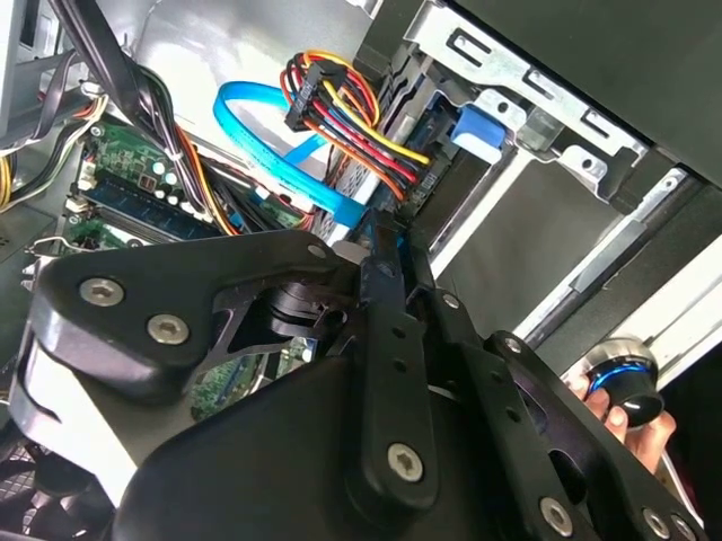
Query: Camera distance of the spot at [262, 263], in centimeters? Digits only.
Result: 9.6
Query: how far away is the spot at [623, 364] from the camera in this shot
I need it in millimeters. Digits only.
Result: 384
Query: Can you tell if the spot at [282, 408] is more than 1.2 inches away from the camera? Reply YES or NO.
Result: YES
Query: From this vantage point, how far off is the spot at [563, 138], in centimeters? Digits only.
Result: 14.6
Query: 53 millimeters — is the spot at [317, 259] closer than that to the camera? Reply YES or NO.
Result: NO
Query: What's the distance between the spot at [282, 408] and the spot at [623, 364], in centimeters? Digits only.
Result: 40.0
